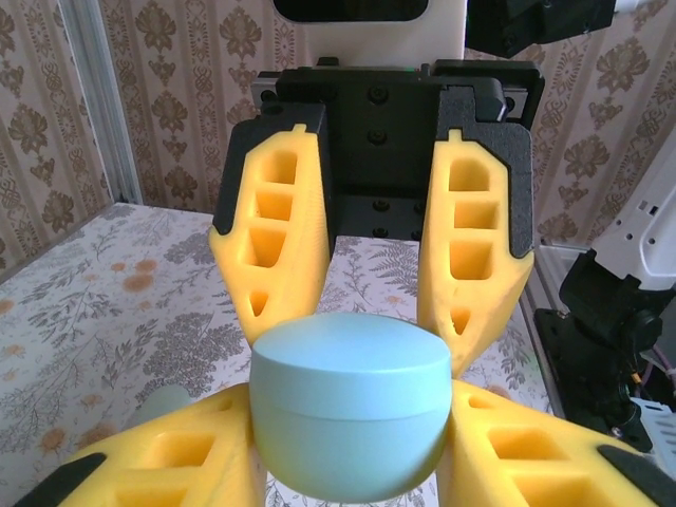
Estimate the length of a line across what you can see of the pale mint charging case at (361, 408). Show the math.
Actual span ≈ 3.5 cm
Edge pixels: (251, 408), (449, 408)
Span in the image = 449 − 251 = 198 px
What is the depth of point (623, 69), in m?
0.573
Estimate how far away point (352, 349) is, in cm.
7.4
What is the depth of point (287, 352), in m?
0.072
